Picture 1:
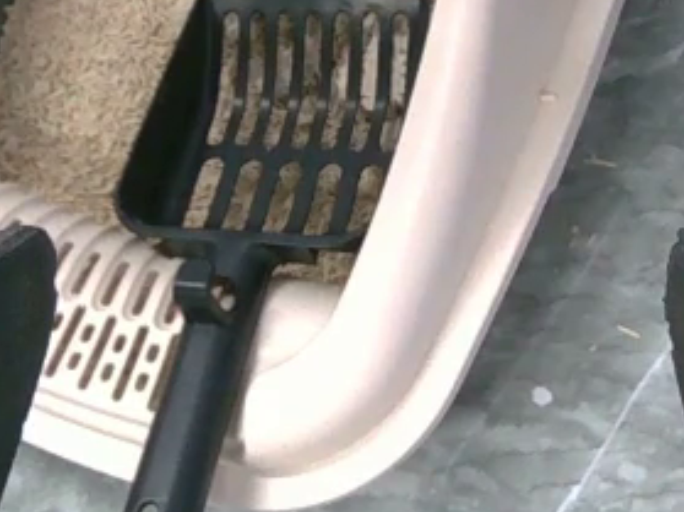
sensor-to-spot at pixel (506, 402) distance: 39.1 centimeters
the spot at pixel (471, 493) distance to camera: 39.0 centimeters
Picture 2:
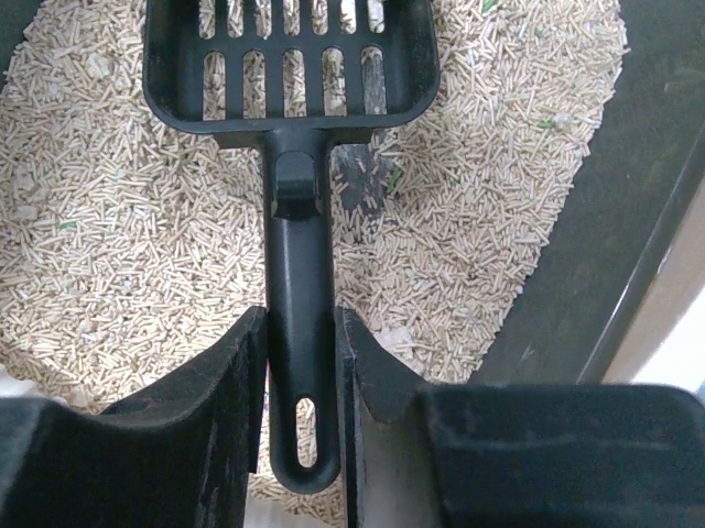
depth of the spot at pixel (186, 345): 19.6 centimeters
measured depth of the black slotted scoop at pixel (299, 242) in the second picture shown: 14.0 centimeters
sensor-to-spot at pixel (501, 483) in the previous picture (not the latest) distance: 38.8 centimeters
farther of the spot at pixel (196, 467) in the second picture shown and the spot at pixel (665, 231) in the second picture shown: the spot at pixel (665, 231) in the second picture shown
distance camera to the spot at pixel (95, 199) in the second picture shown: 18.7 centimeters
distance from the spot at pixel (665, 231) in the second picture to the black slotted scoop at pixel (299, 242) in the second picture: 11.8 centimeters
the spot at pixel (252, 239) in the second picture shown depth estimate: 19.7 centimeters
